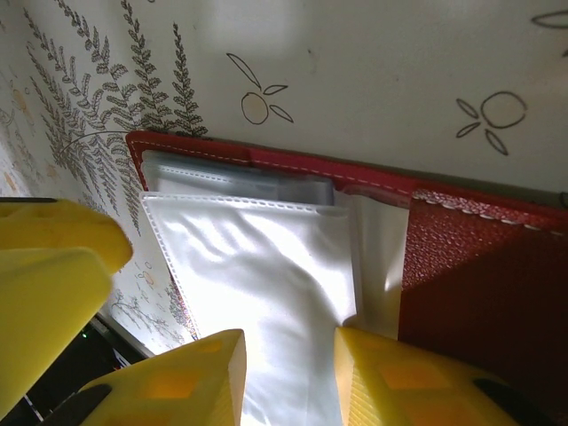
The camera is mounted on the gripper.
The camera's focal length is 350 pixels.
Say the depth of the red card holder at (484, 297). I need it in cm.
=> 6.4 cm
The gripper should point straight at the red card holder. How far must it move in each in-plane direction, in cm?
=> Right: 3.6 cm, then up: 3.0 cm
